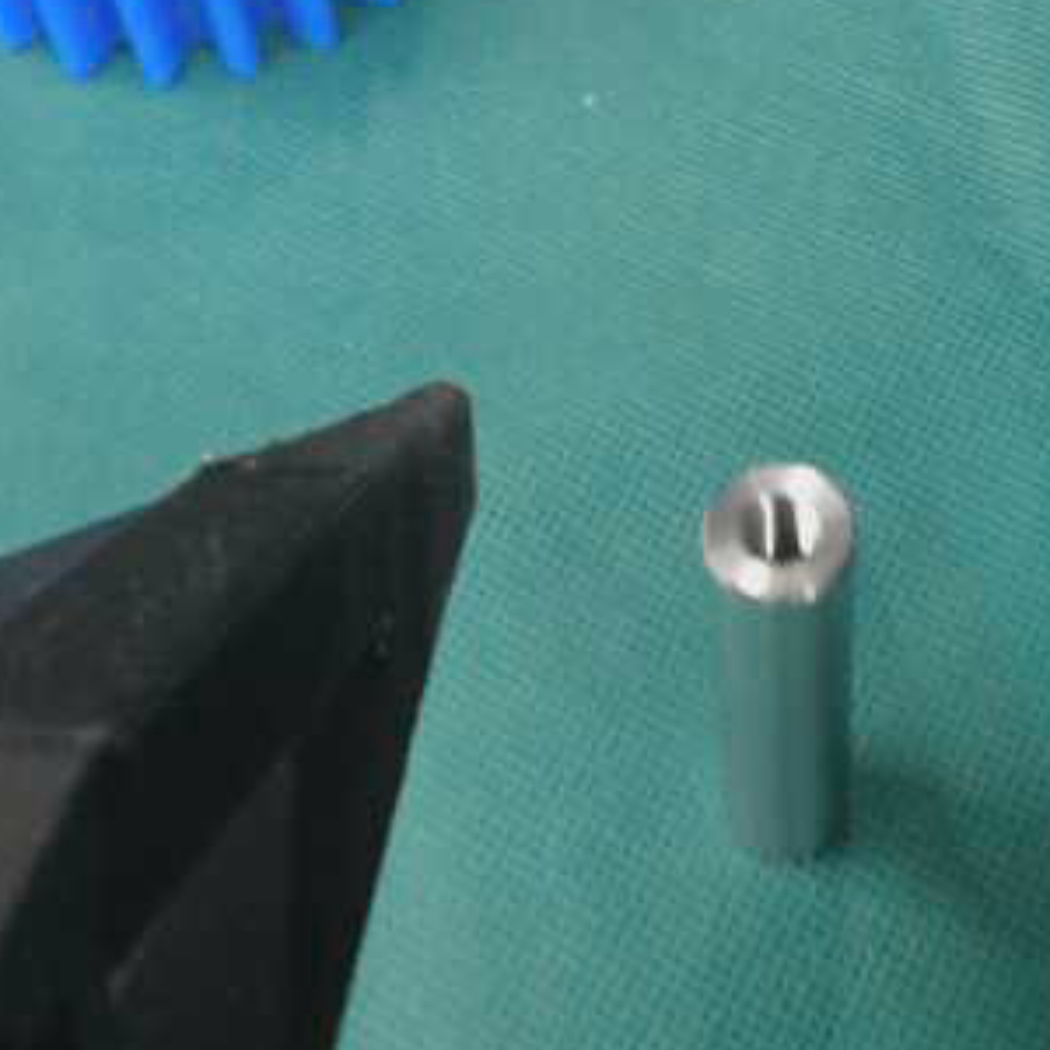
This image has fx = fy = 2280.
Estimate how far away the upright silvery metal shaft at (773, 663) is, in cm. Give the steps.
True size: about 1.1 cm
Opposite edges: (719, 663), (852, 663)
Apparent size = 852 - 719 = 133 px
Distance = focal length * true size / apparent size = 2280 * 1.1 / 133 = 18.9 cm
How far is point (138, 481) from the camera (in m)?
0.231
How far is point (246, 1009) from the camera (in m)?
0.122
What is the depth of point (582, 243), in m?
0.248
